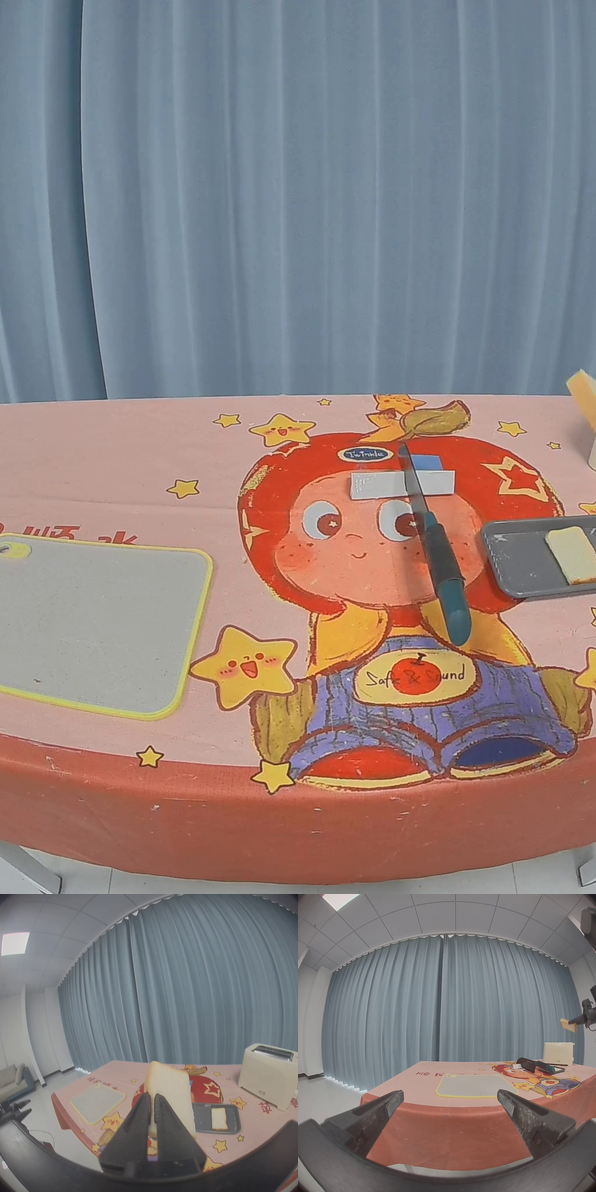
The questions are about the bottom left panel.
distance camera the bread at (170, 1088)
3.7 inches

Pixel (65, 1034) farther than pixel (132, 991) by?
59.8 inches

In this image, which is closer: pixel (79, 1020) or pixel (199, 1119)?
pixel (199, 1119)

